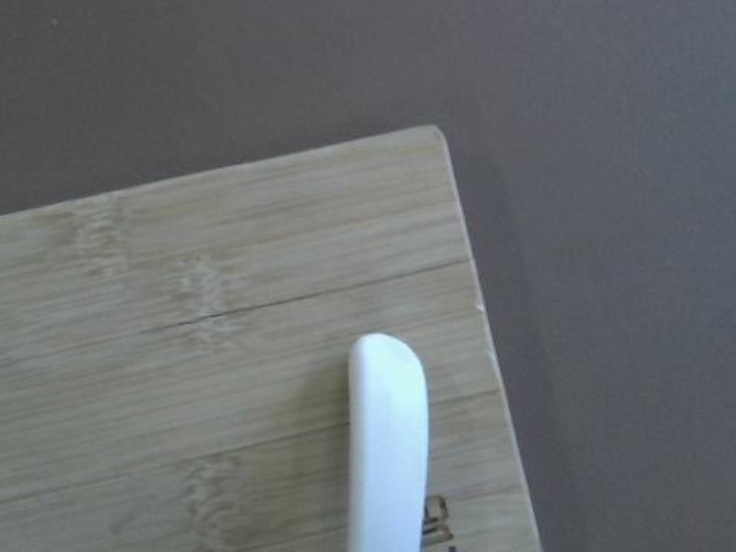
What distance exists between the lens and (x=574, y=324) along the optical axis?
184mm

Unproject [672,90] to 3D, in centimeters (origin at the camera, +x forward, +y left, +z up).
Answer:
(19.0, -8.1, 4.9)

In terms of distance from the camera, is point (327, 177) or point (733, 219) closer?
point (327, 177)

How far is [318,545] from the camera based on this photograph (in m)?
0.164

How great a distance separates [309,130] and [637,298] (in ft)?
0.314

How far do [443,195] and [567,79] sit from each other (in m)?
0.051

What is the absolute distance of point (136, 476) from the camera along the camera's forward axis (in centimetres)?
16.2

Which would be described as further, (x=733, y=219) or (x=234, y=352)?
(x=733, y=219)

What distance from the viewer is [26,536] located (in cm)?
15.9

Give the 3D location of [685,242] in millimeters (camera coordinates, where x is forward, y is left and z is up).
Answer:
(188, -83, 9)

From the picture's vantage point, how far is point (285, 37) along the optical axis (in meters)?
0.184

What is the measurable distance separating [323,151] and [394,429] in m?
0.067

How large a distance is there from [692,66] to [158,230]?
0.145 m

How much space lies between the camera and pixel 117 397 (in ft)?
0.533

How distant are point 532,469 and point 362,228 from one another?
0.075 metres

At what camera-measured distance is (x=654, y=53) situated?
7.49 inches

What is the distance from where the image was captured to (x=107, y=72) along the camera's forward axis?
0.592ft

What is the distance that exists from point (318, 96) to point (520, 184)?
0.058 meters

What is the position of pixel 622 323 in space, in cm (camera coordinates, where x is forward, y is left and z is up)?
(18.5, -6.6, -1.2)

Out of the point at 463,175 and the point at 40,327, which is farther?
the point at 463,175

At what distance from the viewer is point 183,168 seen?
7.10 inches
